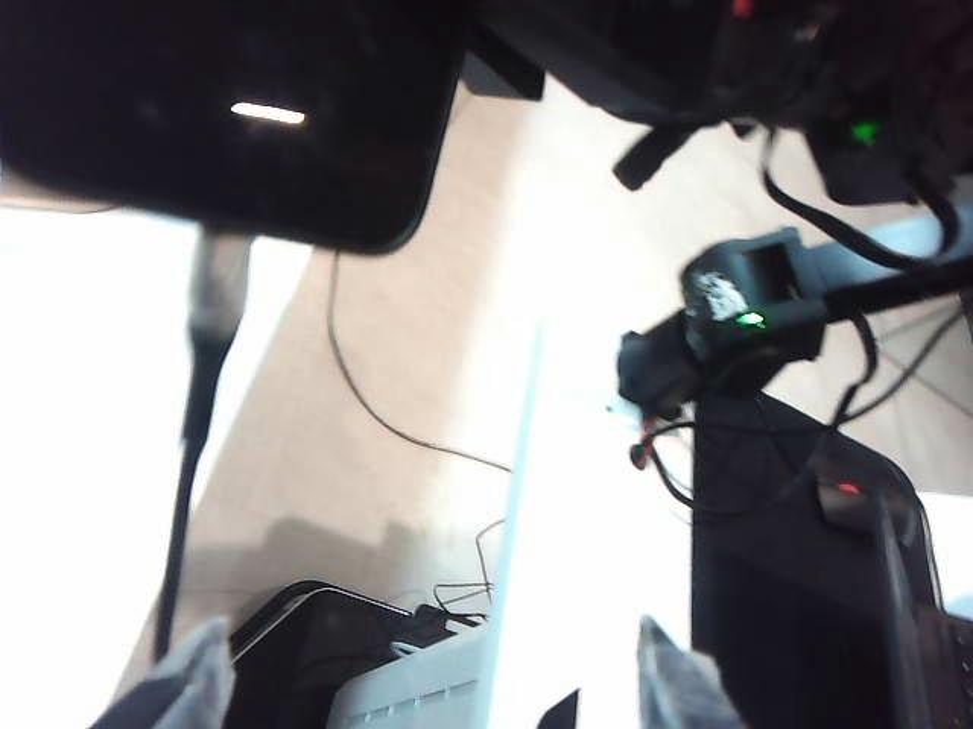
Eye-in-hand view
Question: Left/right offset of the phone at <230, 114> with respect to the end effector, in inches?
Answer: 1.4 in left

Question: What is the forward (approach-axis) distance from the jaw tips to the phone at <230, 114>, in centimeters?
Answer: ~5.6 cm

